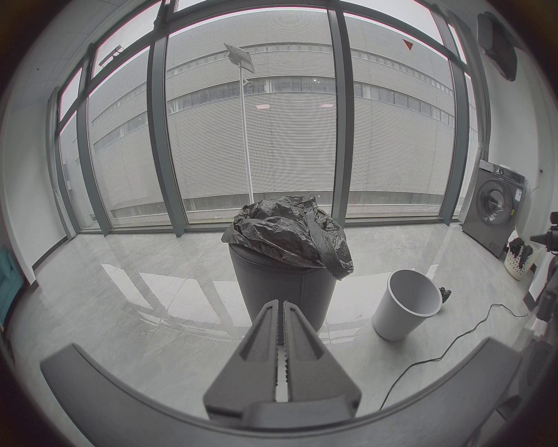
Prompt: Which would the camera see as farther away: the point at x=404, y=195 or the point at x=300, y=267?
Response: The more distant is the point at x=404, y=195.

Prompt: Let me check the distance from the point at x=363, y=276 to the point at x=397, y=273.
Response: About 92 mm, straight-line.

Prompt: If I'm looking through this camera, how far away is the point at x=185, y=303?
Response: Maybe 187 mm.

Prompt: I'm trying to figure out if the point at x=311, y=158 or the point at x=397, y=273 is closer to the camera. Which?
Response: I'd say the point at x=397, y=273.

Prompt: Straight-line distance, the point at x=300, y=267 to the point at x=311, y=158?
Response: Somewhere around 324 mm.

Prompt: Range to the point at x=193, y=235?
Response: It's 356 mm away.

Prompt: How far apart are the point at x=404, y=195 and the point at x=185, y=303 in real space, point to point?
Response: They're about 554 mm apart.

